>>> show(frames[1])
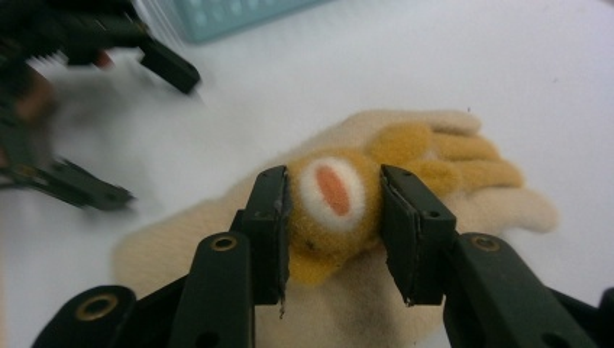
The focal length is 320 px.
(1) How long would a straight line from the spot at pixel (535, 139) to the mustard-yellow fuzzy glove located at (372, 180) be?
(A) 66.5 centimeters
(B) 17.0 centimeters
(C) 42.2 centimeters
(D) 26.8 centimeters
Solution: (B)
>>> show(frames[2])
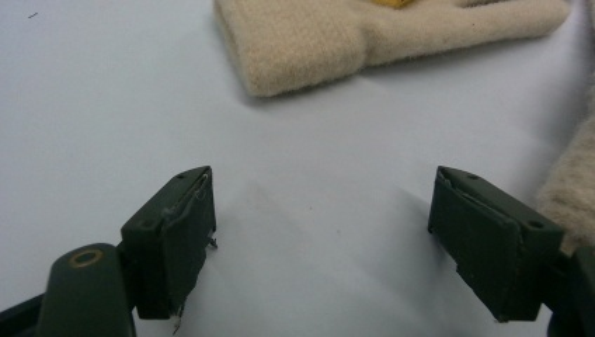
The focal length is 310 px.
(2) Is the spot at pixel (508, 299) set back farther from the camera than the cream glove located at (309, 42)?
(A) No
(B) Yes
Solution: (A)
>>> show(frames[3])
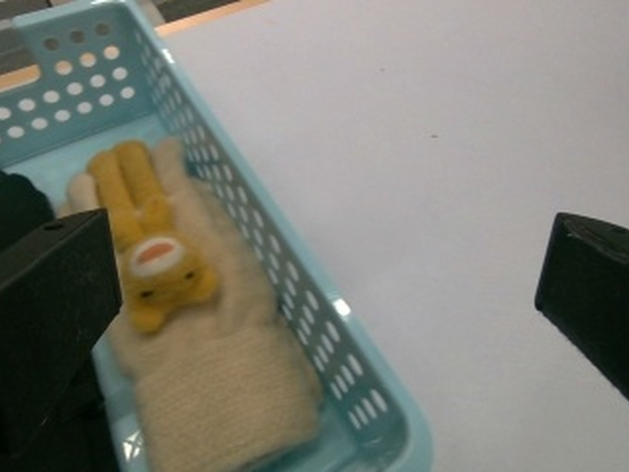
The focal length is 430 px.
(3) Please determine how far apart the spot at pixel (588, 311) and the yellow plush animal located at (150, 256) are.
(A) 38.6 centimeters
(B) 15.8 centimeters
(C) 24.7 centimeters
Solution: (B)
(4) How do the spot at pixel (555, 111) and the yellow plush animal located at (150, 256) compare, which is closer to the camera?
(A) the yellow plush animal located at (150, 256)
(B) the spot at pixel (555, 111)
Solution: (A)
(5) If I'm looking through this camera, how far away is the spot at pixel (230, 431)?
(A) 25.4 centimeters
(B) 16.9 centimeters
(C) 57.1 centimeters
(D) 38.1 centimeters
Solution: (B)
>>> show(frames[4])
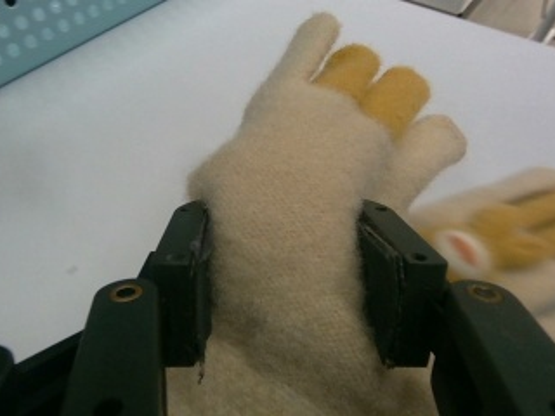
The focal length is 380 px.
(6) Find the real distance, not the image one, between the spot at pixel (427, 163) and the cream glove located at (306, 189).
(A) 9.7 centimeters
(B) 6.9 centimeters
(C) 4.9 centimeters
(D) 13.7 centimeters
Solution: (B)
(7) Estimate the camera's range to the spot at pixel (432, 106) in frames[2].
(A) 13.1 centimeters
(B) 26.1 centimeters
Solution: (A)
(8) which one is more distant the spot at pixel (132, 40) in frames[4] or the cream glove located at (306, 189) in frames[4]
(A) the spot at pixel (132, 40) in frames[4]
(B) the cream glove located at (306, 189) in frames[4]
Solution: (A)
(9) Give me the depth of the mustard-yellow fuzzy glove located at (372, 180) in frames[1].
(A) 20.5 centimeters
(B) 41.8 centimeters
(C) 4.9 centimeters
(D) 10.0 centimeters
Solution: (D)
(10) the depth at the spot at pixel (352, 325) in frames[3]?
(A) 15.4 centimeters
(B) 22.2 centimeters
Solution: (A)
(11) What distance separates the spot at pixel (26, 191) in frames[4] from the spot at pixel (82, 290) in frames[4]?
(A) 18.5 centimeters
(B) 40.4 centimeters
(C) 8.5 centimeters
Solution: (C)
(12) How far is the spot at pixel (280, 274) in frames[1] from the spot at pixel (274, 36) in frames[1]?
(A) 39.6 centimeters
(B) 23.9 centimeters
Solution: (B)
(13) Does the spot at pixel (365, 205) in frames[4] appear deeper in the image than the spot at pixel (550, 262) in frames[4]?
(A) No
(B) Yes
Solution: (A)
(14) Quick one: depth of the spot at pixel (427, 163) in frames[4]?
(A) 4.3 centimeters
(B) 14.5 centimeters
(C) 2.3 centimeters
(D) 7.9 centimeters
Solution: (B)
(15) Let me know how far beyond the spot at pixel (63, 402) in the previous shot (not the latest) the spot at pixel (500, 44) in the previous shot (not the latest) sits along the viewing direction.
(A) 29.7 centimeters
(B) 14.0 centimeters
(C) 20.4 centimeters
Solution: (C)
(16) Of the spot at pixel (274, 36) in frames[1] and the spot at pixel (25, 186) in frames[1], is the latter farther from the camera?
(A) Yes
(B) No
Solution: (B)
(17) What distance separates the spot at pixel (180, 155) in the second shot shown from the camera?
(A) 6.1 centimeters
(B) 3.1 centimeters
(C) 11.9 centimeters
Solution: (C)
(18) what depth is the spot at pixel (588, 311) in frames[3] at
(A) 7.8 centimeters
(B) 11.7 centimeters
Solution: (A)
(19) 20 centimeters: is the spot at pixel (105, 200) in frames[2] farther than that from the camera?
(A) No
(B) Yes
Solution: (A)
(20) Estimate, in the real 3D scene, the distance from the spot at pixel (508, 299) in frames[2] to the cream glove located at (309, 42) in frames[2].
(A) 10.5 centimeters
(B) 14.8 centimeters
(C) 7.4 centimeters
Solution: (A)
